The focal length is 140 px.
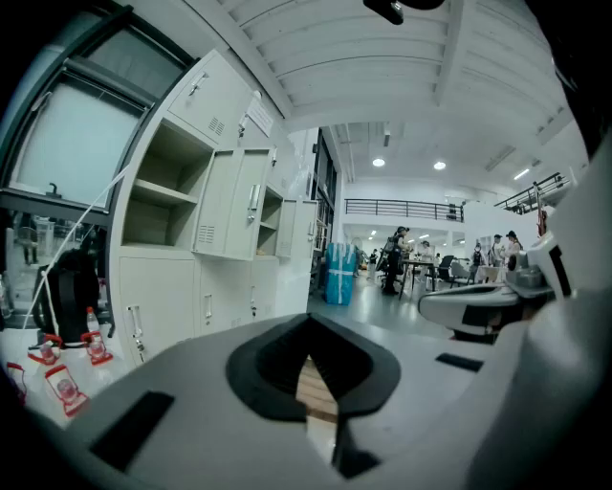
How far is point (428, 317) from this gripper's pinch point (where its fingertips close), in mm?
119

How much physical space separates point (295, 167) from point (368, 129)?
14.423 ft

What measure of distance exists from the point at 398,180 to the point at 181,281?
7015mm

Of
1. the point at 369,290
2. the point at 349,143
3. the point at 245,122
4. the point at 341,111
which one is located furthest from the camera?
the point at 349,143

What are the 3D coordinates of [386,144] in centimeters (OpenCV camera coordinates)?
(274.4, -335.7, 395.9)

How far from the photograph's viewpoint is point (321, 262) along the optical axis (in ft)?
7.55

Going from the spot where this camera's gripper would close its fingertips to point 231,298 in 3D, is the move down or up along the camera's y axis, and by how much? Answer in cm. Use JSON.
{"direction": "down", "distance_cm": 21.2}

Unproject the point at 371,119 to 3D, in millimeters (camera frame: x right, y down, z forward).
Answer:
(748, -1425, 1258)

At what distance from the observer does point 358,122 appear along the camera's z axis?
53.51 inches

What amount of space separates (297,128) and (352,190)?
14.861 ft

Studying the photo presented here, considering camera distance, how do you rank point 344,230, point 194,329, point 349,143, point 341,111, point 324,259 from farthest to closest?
point 344,230 > point 349,143 > point 324,259 > point 341,111 > point 194,329

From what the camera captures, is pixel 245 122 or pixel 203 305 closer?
pixel 203 305

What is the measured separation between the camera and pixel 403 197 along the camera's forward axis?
508.6 centimetres

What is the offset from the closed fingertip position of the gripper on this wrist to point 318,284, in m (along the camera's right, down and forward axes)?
(0.210, 0.652, 2.283)

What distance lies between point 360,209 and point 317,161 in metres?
2.78

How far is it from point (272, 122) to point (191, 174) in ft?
1.94

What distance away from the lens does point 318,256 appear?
86.05 inches

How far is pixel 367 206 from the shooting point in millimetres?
5454

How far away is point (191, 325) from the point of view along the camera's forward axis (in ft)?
1.40

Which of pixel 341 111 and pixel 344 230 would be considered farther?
pixel 344 230

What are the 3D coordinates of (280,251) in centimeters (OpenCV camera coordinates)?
(-17.7, 5.4, 99.0)

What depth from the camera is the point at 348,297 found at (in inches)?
75.45

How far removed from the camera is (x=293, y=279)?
109.7cm

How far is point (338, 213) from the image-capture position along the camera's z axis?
5242mm

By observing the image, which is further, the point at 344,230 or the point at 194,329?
the point at 344,230

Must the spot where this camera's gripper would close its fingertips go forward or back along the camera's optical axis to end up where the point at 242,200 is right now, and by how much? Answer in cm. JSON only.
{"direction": "forward", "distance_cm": 35.3}

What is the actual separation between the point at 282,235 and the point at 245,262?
1.178ft
